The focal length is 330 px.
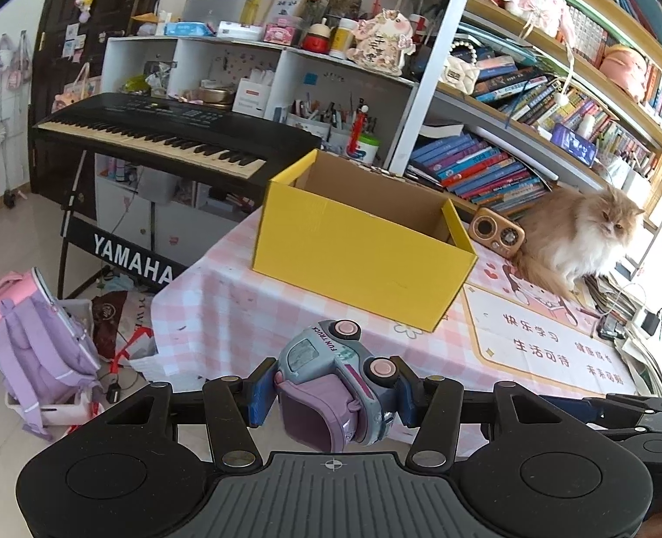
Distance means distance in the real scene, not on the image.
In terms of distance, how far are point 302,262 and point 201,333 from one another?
191mm

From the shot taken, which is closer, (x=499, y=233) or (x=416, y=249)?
(x=416, y=249)

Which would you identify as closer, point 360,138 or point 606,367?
point 606,367

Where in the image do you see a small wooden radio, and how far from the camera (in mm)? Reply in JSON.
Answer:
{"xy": [498, 237], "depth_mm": 721}

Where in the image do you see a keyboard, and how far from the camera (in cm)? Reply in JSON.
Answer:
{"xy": [160, 133], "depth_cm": 71.5}

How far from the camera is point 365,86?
100.4 centimetres

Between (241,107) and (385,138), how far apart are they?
0.489 metres

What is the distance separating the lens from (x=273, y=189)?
335 mm

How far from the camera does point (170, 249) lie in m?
1.237

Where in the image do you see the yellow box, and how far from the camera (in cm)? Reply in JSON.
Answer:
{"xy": [361, 246], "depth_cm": 35.0}

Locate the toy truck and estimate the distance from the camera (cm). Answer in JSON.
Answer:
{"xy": [337, 383], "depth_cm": 11.9}

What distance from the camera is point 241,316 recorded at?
398 millimetres

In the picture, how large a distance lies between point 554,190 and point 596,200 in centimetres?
16.6

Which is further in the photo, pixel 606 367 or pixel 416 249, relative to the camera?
pixel 606 367

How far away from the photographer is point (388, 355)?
1.230ft

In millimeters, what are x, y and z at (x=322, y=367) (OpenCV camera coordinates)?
(-3, 38, 123)

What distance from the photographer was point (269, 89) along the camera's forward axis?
88.8cm

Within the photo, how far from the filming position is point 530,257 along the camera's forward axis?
710 millimetres

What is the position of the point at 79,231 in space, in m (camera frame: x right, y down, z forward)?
(-0.943, -0.155, 0.948)

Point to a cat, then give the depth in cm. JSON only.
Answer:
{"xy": [583, 237], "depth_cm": 61.7}

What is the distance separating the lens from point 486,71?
2.332 ft

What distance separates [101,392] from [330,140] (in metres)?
1.109
